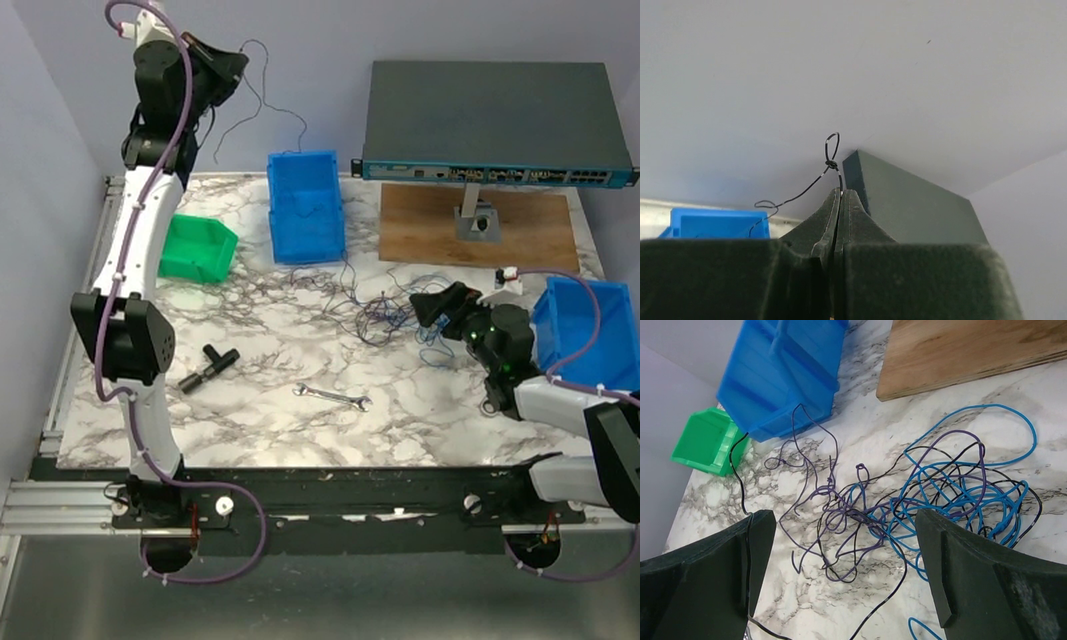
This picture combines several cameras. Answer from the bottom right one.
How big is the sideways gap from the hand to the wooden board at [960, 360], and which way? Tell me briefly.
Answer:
For the wooden board at [960, 360]: 111 mm to the right.
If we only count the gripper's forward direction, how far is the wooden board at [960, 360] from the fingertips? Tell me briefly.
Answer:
174 mm or so.
